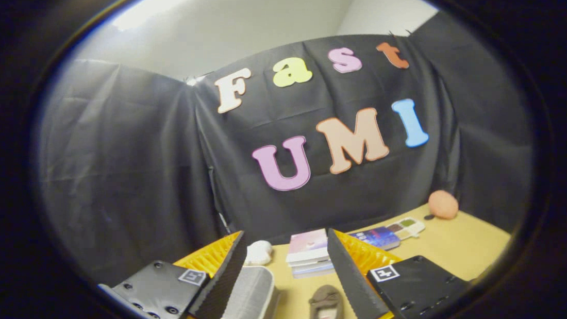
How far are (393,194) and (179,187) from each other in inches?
48.38

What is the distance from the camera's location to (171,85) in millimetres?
906

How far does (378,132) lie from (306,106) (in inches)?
17.18

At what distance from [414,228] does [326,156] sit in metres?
0.611

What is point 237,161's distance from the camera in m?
0.977

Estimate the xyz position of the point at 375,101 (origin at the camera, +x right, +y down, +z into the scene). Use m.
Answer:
(0.534, -0.401, 0.835)

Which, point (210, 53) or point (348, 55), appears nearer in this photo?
point (348, 55)

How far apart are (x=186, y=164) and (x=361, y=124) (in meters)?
1.044

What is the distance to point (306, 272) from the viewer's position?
1.459ft

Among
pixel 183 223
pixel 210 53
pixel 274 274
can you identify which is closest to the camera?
pixel 274 274

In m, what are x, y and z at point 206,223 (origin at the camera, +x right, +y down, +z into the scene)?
(-0.463, 0.434, 0.870)

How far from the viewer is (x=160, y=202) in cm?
67.1

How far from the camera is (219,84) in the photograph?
1005mm

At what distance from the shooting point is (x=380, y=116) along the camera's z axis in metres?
0.833

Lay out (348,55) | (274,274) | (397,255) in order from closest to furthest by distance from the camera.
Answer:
(397,255), (274,274), (348,55)

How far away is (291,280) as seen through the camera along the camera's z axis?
1.460 ft

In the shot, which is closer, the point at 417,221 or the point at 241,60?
the point at 417,221

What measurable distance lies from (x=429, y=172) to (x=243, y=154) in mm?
1176

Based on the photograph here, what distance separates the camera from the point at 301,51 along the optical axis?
903mm

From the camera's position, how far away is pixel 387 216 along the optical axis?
32.47 inches

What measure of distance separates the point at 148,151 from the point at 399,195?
1.446m

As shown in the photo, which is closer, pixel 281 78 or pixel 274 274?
pixel 274 274

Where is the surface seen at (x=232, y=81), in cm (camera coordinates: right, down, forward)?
(-34.5, -59.9, 98.5)
